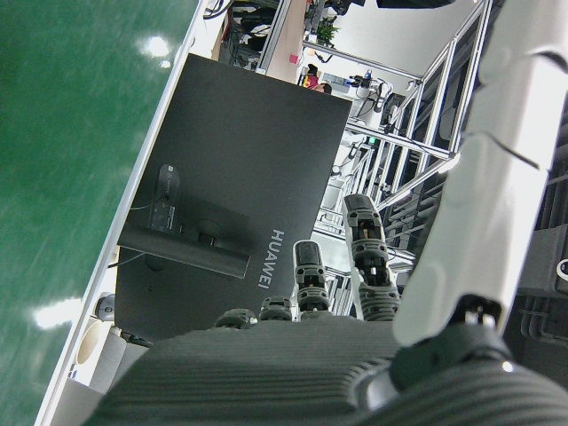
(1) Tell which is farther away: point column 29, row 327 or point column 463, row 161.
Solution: From the camera's viewpoint, the farther of point column 29, row 327 and point column 463, row 161 is point column 29, row 327.
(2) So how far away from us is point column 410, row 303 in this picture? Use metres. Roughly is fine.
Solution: The depth of point column 410, row 303 is 0.08m.
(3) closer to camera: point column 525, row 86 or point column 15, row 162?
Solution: In the comparison between point column 525, row 86 and point column 15, row 162, the closer to the camera is point column 525, row 86.
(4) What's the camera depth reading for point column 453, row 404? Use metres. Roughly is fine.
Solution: The camera sees point column 453, row 404 at a depth of 0.06m.
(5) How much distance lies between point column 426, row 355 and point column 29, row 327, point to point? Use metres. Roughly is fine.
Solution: The estimated distance from point column 29, row 327 to point column 426, row 355 is 0.18m.
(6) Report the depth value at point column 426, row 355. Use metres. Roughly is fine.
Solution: From the lens, point column 426, row 355 is about 0.07m away.
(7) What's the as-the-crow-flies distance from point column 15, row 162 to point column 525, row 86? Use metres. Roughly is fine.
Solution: Taking depth into account, point column 15, row 162 and point column 525, row 86 are 0.15m apart.
